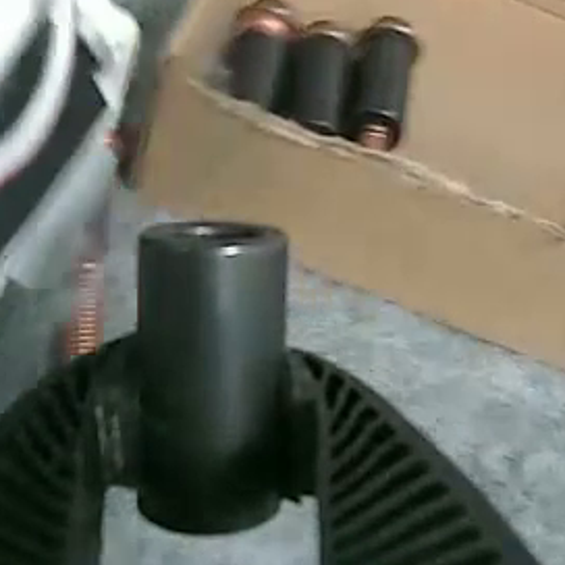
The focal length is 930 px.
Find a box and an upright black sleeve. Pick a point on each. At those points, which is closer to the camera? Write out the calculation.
Box: pixel (445, 248), depth ≈ 22.2 cm
Upright black sleeve: pixel (210, 356), depth ≈ 10.7 cm
Comparison: 10.7 < 22.2
Closer: upright black sleeve
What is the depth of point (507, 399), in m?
0.24
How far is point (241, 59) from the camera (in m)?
0.27
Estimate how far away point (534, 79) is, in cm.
32.1
